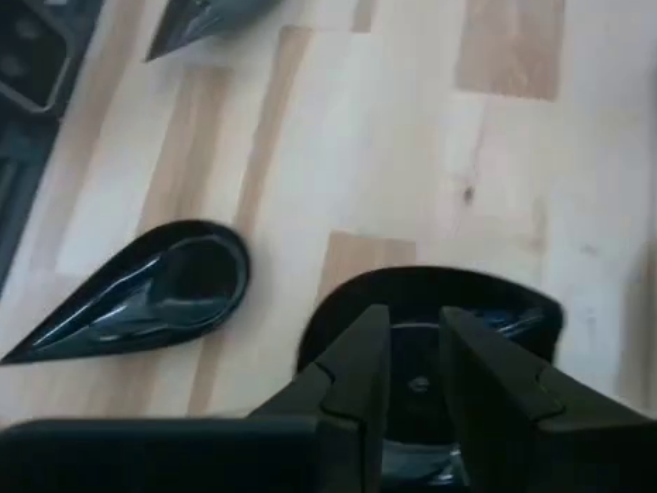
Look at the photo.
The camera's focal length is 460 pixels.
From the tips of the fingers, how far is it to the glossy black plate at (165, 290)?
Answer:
~121 mm
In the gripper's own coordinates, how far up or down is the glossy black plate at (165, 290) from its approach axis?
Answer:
26 mm down
